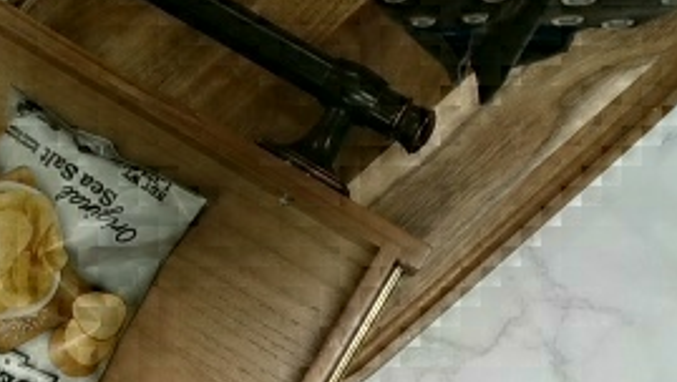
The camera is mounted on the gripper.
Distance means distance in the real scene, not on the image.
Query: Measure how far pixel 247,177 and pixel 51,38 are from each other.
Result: Approximately 4.7 in.
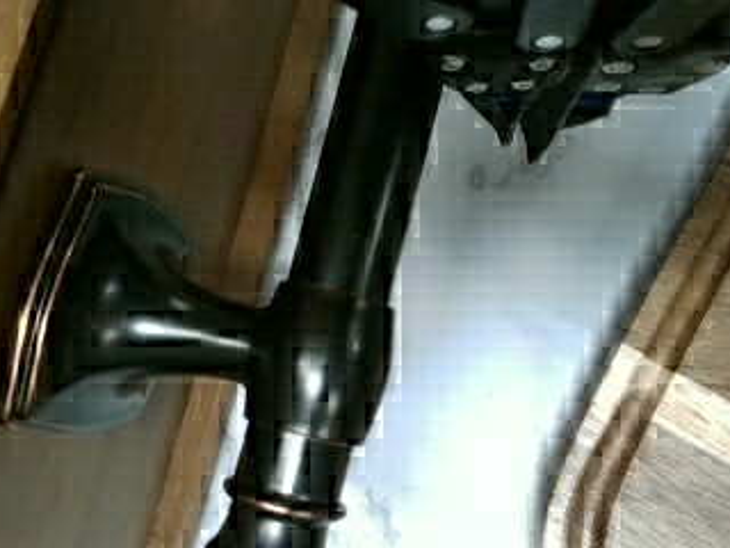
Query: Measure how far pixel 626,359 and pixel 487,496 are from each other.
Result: Approximately 2.2 in.
